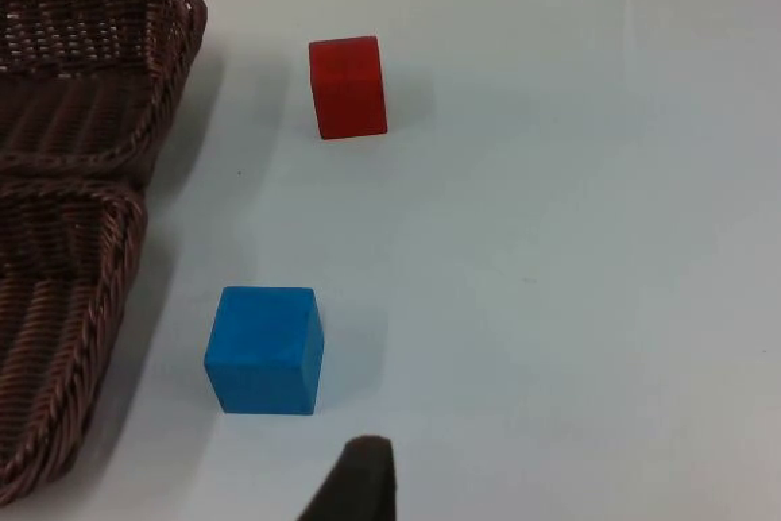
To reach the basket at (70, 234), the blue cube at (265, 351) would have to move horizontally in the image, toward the left.
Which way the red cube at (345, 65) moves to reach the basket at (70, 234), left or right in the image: left.
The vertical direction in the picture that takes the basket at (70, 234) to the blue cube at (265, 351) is down.
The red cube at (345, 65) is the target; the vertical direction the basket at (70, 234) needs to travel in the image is up.
